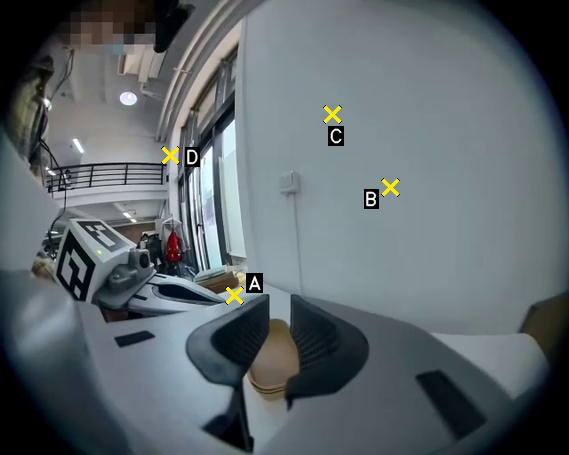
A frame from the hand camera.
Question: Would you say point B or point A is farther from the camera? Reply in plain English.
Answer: Point A, it's more distant.

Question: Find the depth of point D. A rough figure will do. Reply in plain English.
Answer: It's about 284 centimeters away.

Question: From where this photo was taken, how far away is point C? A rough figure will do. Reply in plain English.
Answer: The camera is 41 centimeters from point C.

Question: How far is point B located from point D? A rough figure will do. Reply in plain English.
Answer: Best guess: 465 centimeters.

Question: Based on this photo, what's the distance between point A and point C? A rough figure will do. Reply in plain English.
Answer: Around 93 centimeters, point to point.

